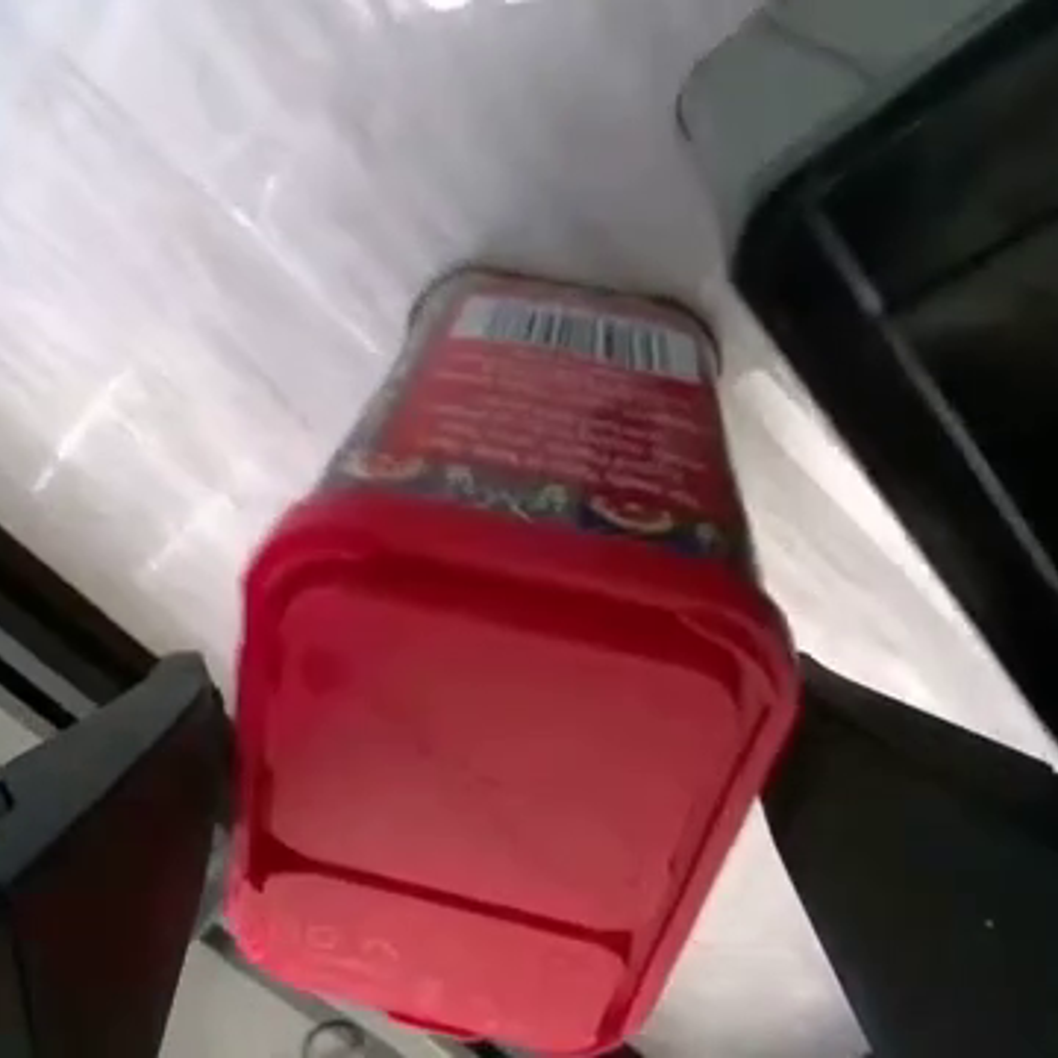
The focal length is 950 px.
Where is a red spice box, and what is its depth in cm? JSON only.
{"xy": [512, 750], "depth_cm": 8.5}
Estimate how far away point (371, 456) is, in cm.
9.2
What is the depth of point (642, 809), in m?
0.086
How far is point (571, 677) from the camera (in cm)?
8.1
